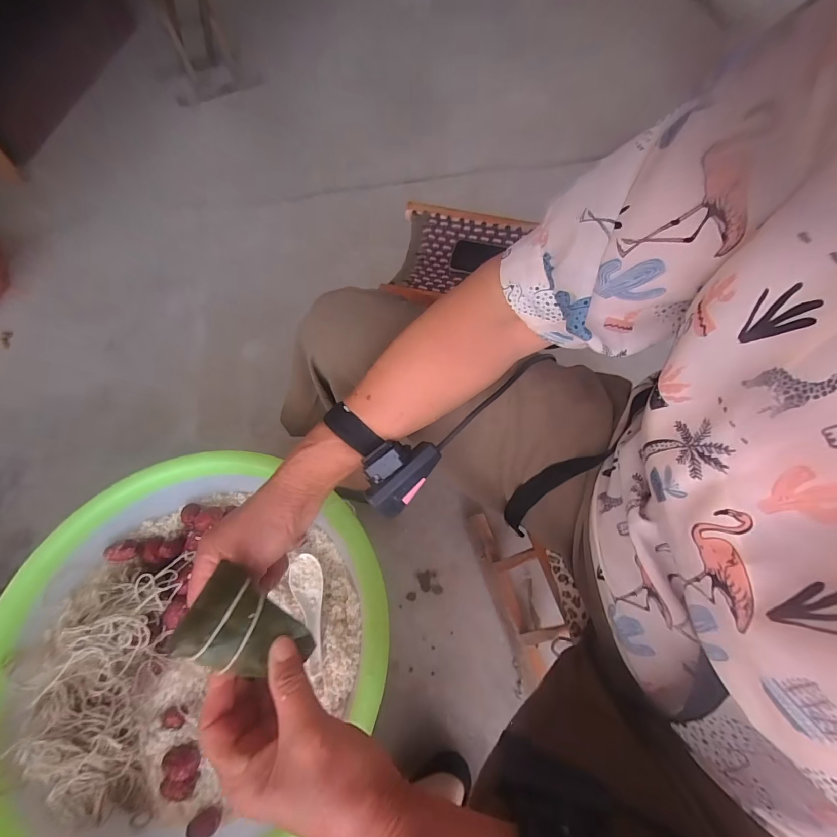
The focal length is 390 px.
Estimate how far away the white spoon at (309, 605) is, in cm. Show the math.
Edge pixels: (298, 554), (318, 672)
True size across the view ~ 13.1 cm
Size in pixels = sqrt((318 - 298)**2 + (672 - 554)**2) = 120 px
Depth = focal length * true size / size in pixels = 390 * 13.1 / 120 = 42.6 cm
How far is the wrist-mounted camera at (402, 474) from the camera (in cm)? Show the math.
Edge pixels: (365, 462), (438, 461)
True size across the view ~ 6.2 cm
Size in pixels = sqrt((438 - 365)**2 + (462 - 461)**2) = 73 px
Depth = focal length * true size / size in pixels = 390 * 6.2 / 73 = 33.1 cm
